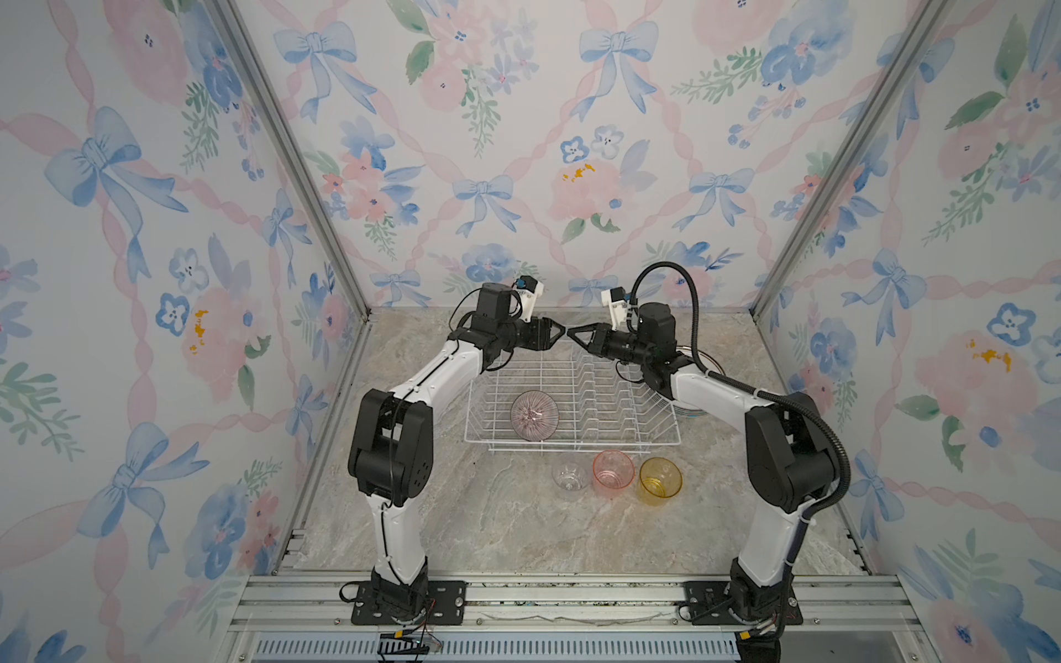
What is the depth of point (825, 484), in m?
0.523
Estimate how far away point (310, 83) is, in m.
0.798
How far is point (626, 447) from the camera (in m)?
0.954
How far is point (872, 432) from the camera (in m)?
0.835
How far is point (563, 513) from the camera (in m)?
0.861
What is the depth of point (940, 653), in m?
0.709
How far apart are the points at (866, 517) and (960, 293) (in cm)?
48.2
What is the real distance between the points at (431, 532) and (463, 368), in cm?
40.6
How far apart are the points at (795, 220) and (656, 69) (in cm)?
52.5
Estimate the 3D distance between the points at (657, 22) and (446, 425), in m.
0.916
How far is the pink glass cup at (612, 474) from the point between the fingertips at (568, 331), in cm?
32.8
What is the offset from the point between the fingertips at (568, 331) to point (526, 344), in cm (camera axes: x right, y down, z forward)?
-9.0, 2.8, -4.9
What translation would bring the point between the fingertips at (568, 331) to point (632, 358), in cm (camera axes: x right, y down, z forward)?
11.8, 5.6, -8.5
